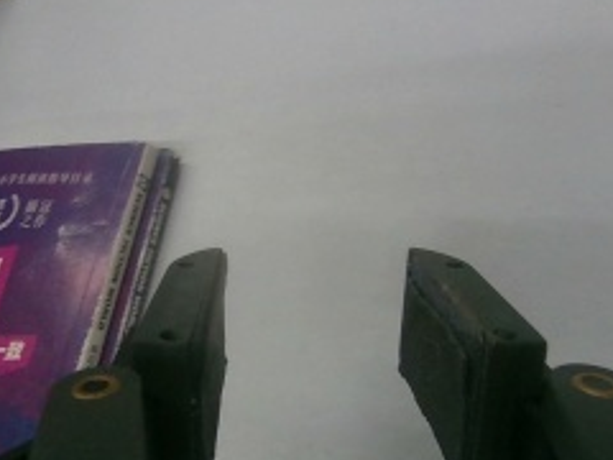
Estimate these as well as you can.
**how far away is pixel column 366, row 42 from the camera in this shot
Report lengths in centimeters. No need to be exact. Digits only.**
19

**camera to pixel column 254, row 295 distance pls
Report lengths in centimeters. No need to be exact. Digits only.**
17

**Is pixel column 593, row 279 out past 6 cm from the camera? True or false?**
True

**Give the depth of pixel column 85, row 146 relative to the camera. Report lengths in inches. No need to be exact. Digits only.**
7

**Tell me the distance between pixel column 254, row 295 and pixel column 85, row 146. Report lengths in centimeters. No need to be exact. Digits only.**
8

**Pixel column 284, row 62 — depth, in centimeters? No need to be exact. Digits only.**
20

